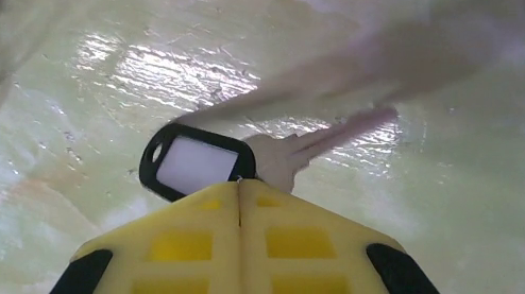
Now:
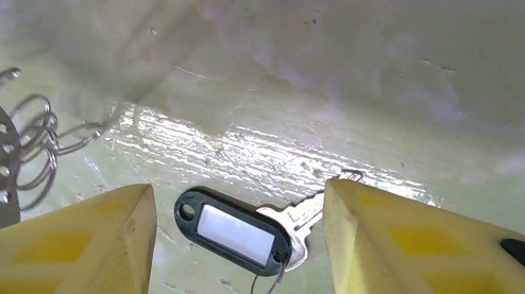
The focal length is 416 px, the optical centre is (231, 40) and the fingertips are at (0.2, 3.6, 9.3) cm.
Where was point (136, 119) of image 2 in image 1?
[110, 52]
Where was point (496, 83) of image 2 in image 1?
out of view
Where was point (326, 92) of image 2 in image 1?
[357, 19]
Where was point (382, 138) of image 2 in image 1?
[424, 76]
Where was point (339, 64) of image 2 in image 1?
out of view
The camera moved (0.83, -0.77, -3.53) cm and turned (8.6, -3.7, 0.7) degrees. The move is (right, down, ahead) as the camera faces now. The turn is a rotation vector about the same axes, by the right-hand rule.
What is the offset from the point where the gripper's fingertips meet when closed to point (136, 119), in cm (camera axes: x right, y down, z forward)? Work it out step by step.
In image 1: (110, 52)
Lens distortion: small
Without the rotation = (110, 52) rotated by (-8.6, 3.7, -0.7) degrees = (138, 116)
Shift in y = 116 - 119 = -3 px, too small to triangulate
Depth ≈ 17.1 cm
Right of the camera = (x - centre x) * depth / focal length = (136 - 231) * 17.1 / 416 = -3.9 cm
Down from the camera = (y - centre y) * depth / focal length = (119 - 40) * 17.1 / 416 = 3.2 cm
From the fingertips = (right, down, depth) - fingertips = (-3.9, 3.2, 17.1) - (0.2, 3.6, 9.3) = (-4.1, -0.4, 7.8) cm
Between the fingers? no
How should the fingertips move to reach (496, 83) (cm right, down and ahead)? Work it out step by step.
In image 1: out of view, so can't triangulate
Depth ≈ 12.7 cm
Right of the camera = (x - centre x) * depth / focal length = (496 - 231) * 12.7 / 416 = 8.1 cm
Down from the camera = (y - centre y) * depth / focal length = (83 - 40) * 12.7 / 416 = 1.3 cm
From the fingertips = (right, down, depth) - fingertips = (8.1, 1.3, 12.7) - (0.2, 3.6, 9.3) = (7.9, -2.3, 3.4) cm
Between the fingers? no
